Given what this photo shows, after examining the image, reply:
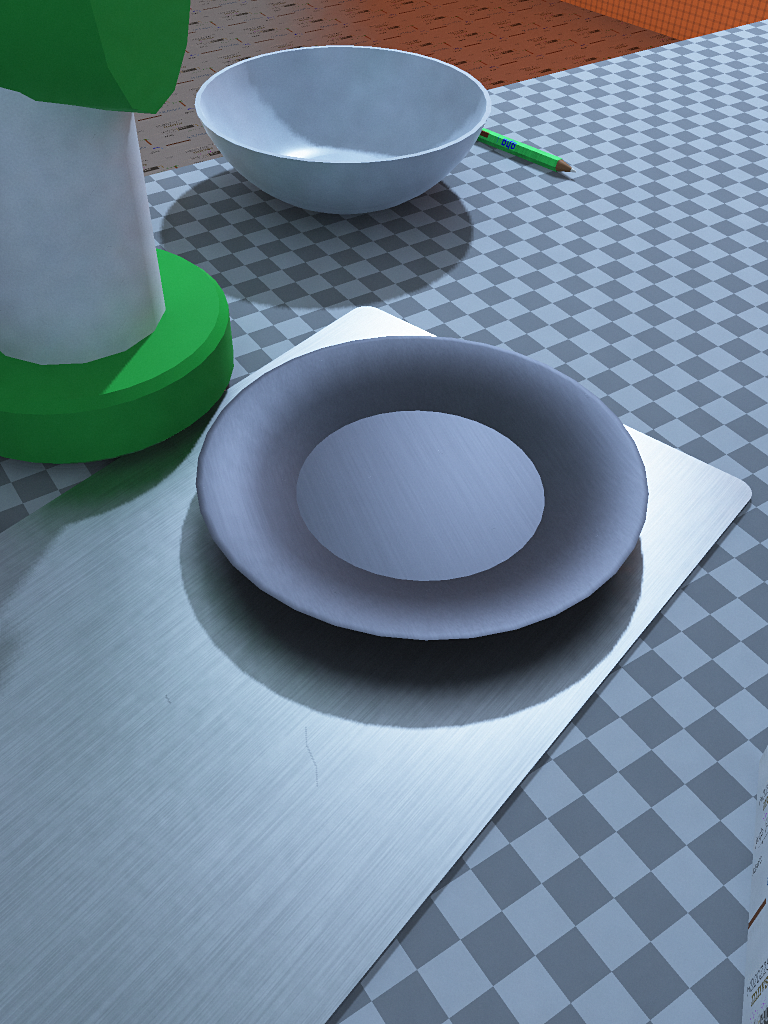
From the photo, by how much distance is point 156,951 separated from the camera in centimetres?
27.8

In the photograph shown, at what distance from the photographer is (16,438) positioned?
0.412 meters

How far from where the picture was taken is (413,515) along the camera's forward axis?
401 millimetres

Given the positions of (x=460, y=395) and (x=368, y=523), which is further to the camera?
(x=460, y=395)

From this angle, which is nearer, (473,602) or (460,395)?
(473,602)

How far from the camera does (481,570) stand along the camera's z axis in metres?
0.380

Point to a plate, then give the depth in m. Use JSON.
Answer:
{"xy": [422, 487], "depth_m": 0.413}

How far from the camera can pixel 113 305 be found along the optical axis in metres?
0.411

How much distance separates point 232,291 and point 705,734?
1.123 ft

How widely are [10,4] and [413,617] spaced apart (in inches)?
9.43

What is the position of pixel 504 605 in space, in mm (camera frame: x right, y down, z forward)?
(44, 34, 353)

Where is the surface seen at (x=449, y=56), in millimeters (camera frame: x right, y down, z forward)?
(210, -1459, 3094)

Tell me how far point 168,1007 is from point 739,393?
37.0 cm

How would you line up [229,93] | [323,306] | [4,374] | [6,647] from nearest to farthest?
1. [6,647]
2. [4,374]
3. [323,306]
4. [229,93]

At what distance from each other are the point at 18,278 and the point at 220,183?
26.8 centimetres

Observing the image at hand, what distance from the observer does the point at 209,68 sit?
9.793 feet

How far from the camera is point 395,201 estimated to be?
57.4 centimetres

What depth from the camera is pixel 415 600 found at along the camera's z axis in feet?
1.179
